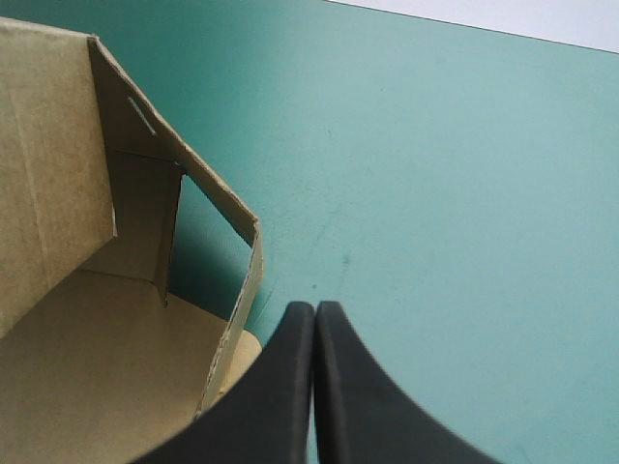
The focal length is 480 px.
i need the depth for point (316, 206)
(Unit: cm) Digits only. 43.6
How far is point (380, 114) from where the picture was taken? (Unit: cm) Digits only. 50.5
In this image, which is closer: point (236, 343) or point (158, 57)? point (236, 343)
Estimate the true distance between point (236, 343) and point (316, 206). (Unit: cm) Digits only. 14.9
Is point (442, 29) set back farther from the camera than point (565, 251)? Yes
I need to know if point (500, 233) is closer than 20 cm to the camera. No
